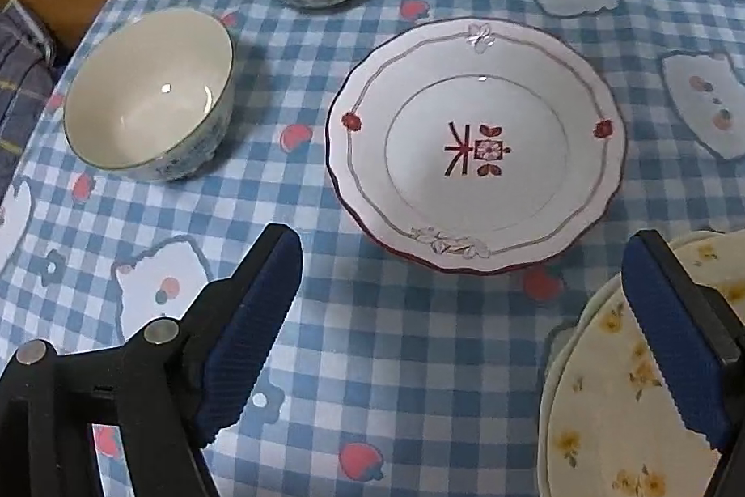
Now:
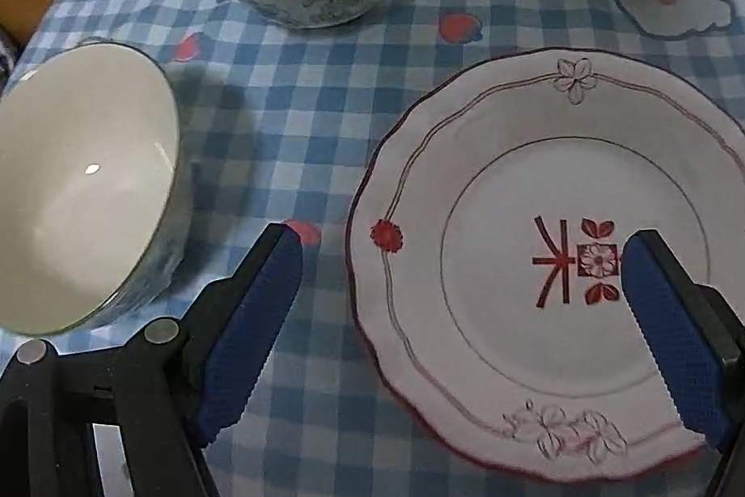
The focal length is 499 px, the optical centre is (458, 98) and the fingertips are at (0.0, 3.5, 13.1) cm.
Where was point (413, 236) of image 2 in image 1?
[368, 125]
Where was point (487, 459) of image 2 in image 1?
[398, 249]
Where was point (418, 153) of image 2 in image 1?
[373, 78]
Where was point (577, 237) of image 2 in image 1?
[475, 135]
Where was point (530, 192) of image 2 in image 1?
[446, 107]
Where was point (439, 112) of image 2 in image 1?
[388, 55]
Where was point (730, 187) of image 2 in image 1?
[583, 106]
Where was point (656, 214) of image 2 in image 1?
[533, 124]
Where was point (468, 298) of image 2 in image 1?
[400, 166]
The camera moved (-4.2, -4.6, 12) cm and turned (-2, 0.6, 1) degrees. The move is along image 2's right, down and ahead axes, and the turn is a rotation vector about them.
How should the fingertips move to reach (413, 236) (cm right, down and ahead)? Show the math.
Match in image 1: (368, 125)
Lens distortion: small
Corrected for the turn = (368, 125) rotated by (2, -0.6, -1) degrees = (363, 109)
Disparity in y = 109 - 236 = -127 px
Pixels from centre = 109 - 98 = 11 px
Depth = (focal length * move down - pixels from centre * move ahead) / disparity = (499 * (-4.6) - 11 * 12) / (-127) = (-2295.4 - 132) / (-127) = -2427.4 / (-127) = 19.1 cm
Right of the camera = (x - centre x) * depth / focal length = (413 - 458) * 19.1 / 499 = -1.7 cm
Down from the camera = (y - centre y) * depth / focal length = (236 - 98) * 19.1 / 499 = 5.3 cm
Offset = (right, down, depth) - fingertips = (-1.7, 5.3, 19.1) - (0.0, 3.5, 13.1) = (-1.7, 1.8, 6.0) cm
Between the fingers? no
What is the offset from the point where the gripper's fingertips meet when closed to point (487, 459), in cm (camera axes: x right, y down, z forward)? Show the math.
Match in image 1: (398, 249)
Lens distortion: too large to triangulate
Depth by eye ≈ 12.8 cm
Right of the camera ≈ 0.9 cm
Down from the camera ≈ 11.4 cm
Offset = (right, down, depth) - fingertips = (0.9, 11.4, 12.8) - (0.0, 3.5, 13.1) = (0.9, 7.9, -0.3) cm
Between the fingers? no
